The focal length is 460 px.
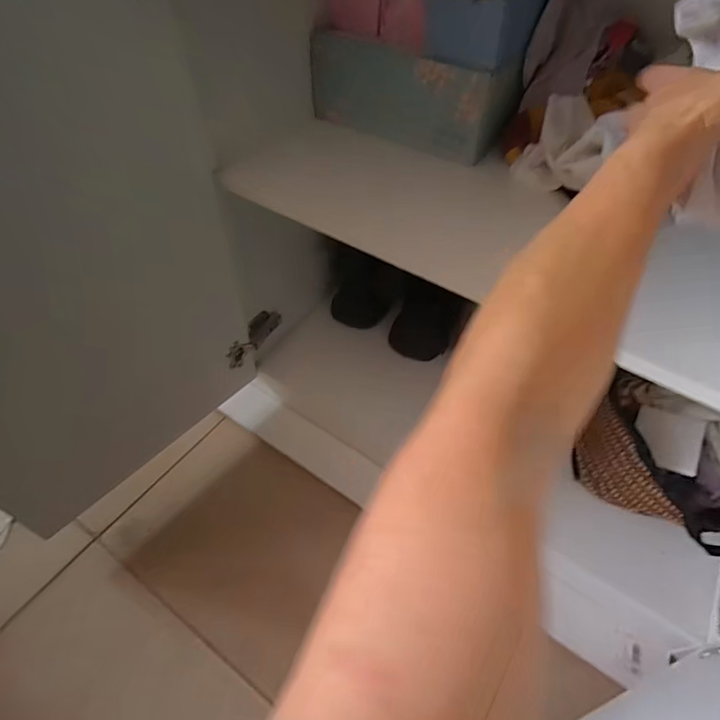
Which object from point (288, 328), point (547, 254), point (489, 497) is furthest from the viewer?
point (288, 328)

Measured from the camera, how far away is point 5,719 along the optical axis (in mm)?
629

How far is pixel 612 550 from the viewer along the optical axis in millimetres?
679

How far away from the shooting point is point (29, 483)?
1.915ft

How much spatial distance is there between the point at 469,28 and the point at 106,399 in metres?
0.634

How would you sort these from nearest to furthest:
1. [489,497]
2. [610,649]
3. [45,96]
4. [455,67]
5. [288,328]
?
[489,497] → [45,96] → [455,67] → [610,649] → [288,328]

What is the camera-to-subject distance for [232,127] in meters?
0.588

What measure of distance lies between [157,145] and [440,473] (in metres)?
0.615

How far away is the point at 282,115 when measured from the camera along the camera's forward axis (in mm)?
639

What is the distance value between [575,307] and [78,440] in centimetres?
64.3

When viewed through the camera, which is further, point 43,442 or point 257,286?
point 257,286

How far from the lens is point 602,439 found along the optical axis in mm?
650

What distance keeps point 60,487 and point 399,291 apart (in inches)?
24.87

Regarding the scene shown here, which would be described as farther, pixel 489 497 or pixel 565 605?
pixel 565 605

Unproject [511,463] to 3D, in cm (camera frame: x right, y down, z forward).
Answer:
(5.5, 3.7, 16.5)

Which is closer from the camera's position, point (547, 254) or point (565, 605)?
point (547, 254)

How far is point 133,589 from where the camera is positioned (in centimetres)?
73.4

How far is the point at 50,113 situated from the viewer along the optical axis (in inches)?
17.19

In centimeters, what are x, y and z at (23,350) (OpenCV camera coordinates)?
(-32.8, -0.9, 44.3)

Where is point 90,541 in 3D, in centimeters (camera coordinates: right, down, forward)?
(-43.6, 29.3, 73.6)

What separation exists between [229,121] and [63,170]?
0.222m

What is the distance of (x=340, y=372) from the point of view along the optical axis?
2.955 ft

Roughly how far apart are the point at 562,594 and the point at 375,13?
0.834 meters
